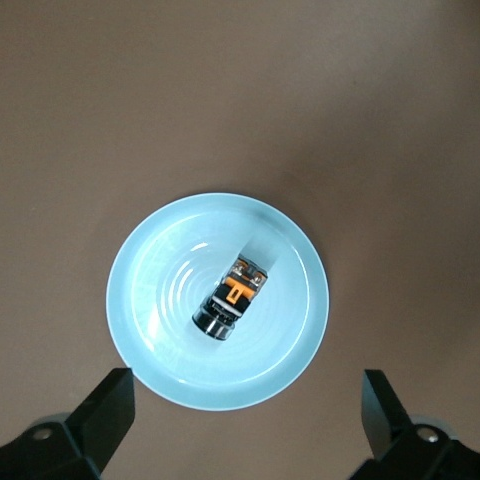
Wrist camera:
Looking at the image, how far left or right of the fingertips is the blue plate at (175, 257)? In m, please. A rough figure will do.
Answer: 0.07 m left
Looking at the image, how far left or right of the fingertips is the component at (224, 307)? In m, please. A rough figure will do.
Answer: 0.03 m left
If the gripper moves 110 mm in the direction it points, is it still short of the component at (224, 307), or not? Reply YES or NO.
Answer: YES
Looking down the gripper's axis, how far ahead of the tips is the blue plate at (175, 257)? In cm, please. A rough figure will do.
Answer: 17 cm
